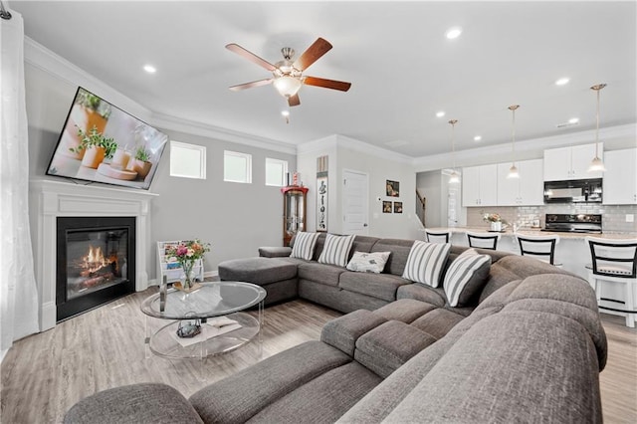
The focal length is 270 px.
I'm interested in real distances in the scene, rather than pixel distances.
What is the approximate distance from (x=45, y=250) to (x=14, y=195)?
2.80ft

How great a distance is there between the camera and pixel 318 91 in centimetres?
352

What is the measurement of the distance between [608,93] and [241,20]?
4.55 m

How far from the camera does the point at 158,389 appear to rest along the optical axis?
0.82 metres

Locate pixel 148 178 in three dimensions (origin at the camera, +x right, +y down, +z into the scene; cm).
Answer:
(-257, -50, 407)

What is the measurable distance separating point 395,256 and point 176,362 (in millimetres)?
2439

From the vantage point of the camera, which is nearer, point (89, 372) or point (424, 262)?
point (89, 372)

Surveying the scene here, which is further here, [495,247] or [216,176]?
[216,176]

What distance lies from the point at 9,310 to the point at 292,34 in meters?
3.22

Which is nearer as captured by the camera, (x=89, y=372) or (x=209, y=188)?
(x=89, y=372)

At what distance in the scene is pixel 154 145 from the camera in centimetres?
391

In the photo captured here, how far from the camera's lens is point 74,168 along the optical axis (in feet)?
9.75

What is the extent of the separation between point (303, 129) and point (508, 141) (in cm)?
435

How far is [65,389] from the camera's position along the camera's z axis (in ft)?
5.97

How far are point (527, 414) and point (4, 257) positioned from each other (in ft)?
10.5

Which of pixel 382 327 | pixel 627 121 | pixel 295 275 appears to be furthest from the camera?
pixel 627 121

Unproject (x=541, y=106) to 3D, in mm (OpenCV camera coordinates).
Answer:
(3241, -1538, 3896)

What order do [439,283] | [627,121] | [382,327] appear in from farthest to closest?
[627,121] → [439,283] → [382,327]

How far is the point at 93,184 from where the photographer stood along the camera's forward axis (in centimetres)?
339

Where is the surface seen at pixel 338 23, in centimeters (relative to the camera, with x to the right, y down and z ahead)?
(17, -160, 227)

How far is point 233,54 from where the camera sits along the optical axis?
8.94 ft

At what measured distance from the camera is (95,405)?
2.39 ft

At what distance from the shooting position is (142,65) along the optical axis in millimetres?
2930
